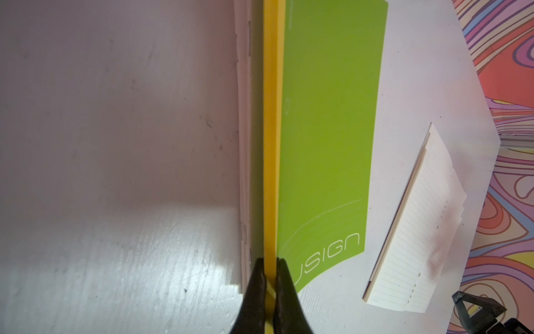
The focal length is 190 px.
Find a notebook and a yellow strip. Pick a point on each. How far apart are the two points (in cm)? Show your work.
Notebook: pixel (410, 262), depth ≈ 30.6 cm
Yellow strip: pixel (273, 166), depth ≈ 6.8 cm
Offset across the image ≈ 27.7 cm
Depth offset = 30.6 - 6.8 = 23.8 cm
Distance = sqrt(offset across the image^2 + depth offset^2) = sqrt(27.7^2 + 23.8^2) = 36.5 cm
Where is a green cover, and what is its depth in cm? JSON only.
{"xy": [334, 30], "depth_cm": 12.2}
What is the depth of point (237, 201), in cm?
12.2
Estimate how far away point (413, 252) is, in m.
0.307
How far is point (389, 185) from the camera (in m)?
0.232
